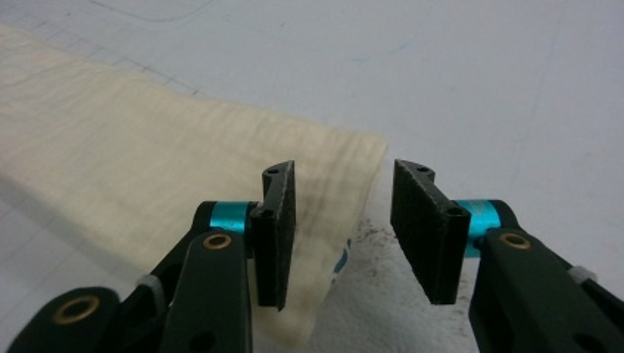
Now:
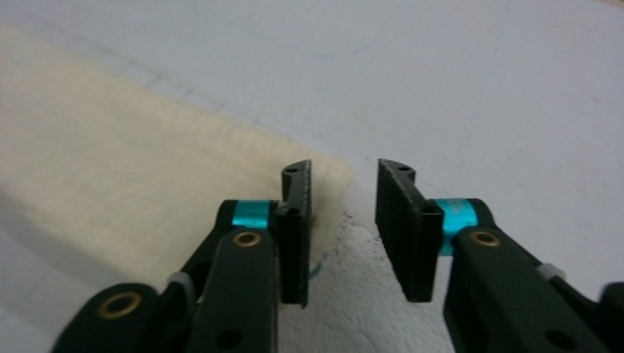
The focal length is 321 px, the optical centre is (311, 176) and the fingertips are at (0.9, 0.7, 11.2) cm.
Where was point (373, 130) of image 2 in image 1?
[412, 134]
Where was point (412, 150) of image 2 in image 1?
[458, 155]
